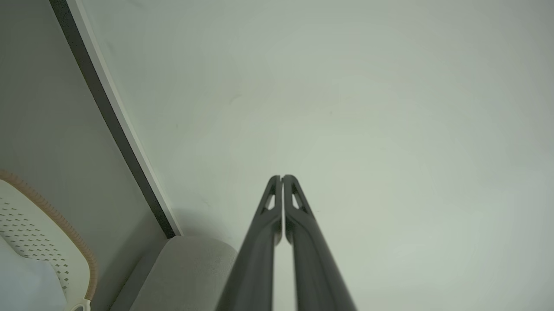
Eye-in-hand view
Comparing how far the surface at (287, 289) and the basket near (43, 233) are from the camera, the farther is the surface at (287, 289).
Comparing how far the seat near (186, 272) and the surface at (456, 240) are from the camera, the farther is the surface at (456, 240).
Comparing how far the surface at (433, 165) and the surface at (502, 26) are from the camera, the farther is the surface at (433, 165).
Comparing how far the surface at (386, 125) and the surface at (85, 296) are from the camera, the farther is the surface at (386, 125).
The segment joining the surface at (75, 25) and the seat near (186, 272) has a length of 25.8 inches.
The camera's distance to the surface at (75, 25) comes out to 17.2 inches.
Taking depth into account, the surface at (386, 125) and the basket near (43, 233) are 29.0 inches apart.
